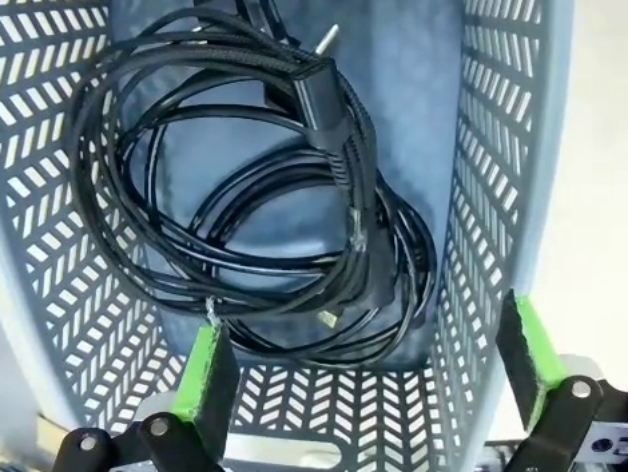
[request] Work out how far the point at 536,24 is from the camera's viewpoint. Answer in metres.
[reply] Approximately 0.135 metres
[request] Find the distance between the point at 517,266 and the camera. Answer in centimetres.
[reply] Approximately 16.6 centimetres
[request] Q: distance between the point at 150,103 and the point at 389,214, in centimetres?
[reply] Approximately 15.6 centimetres
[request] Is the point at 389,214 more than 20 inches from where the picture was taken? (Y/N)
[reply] N
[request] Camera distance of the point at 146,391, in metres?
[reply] Approximately 0.325 metres
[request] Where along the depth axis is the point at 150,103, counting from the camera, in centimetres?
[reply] Approximately 27.4 centimetres
